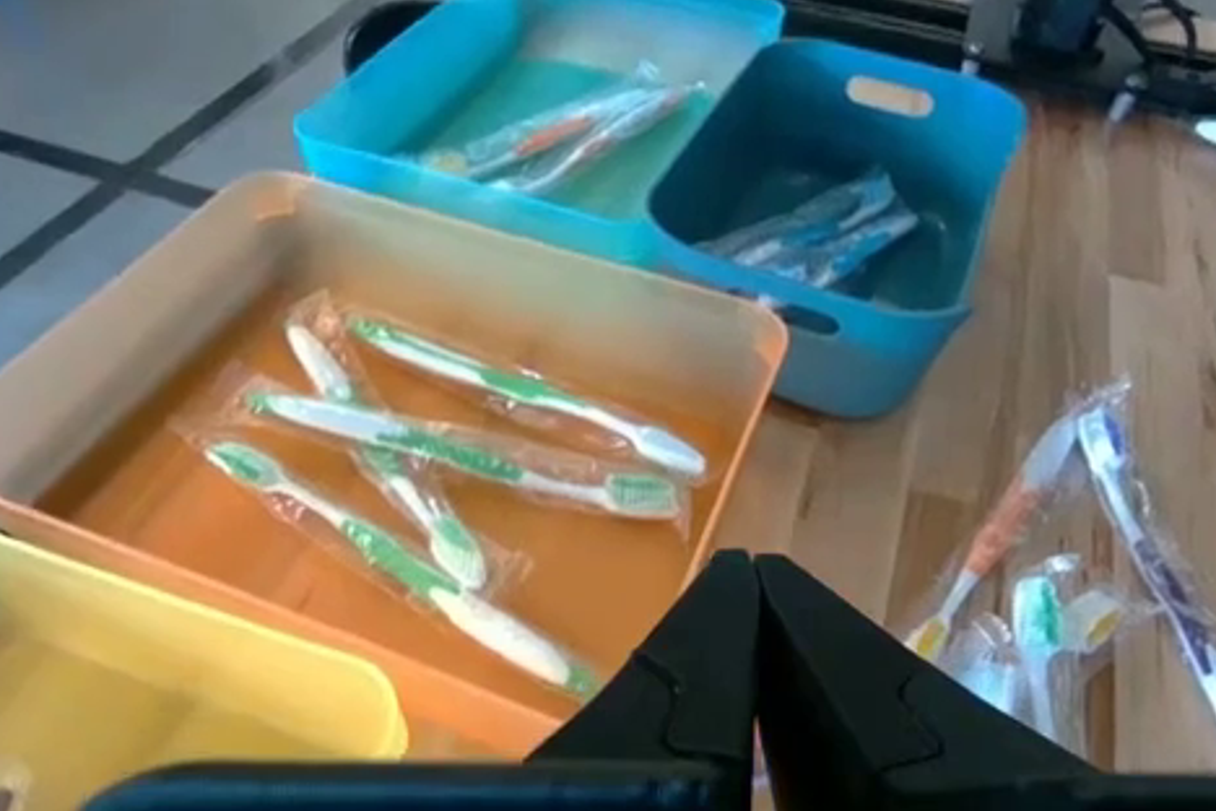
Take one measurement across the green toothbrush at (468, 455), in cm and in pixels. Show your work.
Actual size ≈ 19.0 cm
Endpoints: (246, 404), (679, 504)
Size in the image = √((679 - 246)² + (504 - 404)²) = 444 px
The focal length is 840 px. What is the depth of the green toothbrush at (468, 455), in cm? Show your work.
Depth = focal length × actual size / size in the image = 840 × 19.0 / 444 = 35.9 cm
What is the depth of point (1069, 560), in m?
0.316
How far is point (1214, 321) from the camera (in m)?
0.450
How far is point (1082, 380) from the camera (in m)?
0.415
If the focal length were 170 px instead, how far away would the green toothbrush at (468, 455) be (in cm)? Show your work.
Depth = focal length × actual size / size in the image = 170 × 19.0 / 444 = 7.3 cm
